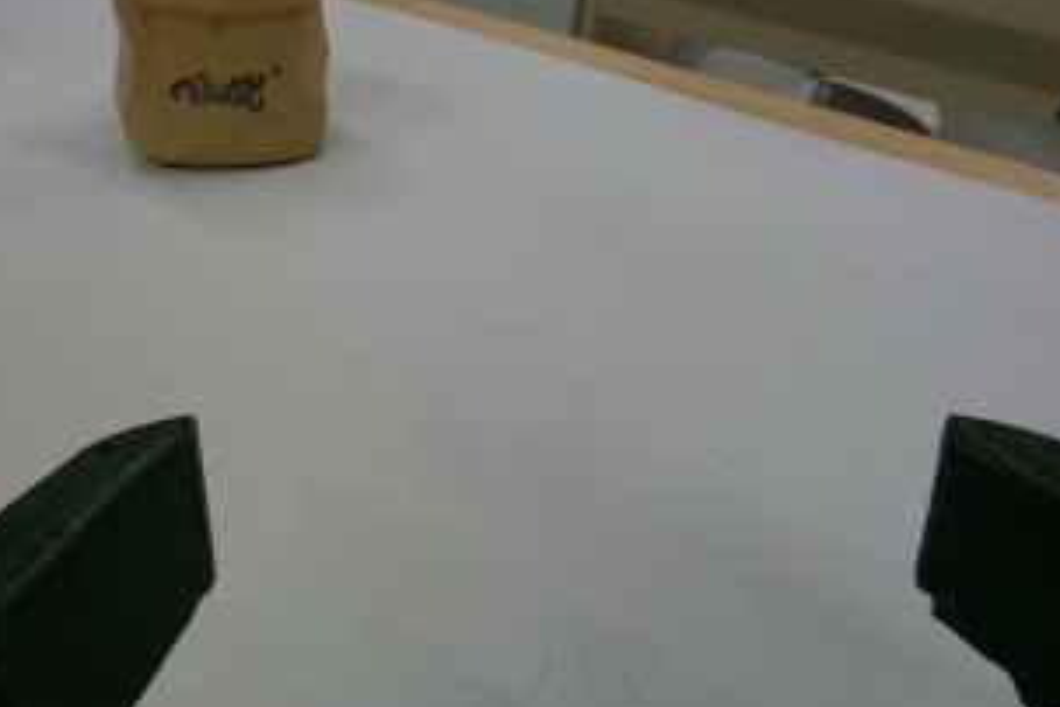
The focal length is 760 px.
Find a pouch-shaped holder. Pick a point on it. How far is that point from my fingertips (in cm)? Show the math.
Where the fingertips would meet: at (555, 435), depth ≈ 11.2 cm
Pouch-shaped holder: at (222, 68), depth ≈ 26.8 cm
Forward = object depth - fingertip depth = 26.8 - 11.2 = 15.6 cm
Right of the fingertips ≈ -10.6 cm
Down from the fingertips ≈ -12.1 cm
Total distance = sqrt(forward^2 + right^2 + down^2) = sqrt(15.6^2 + (-10.6)^2 + (-12.1)^2) = 22.4 cm
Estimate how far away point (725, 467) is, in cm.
20.3
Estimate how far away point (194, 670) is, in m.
0.150
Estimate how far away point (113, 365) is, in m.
0.212
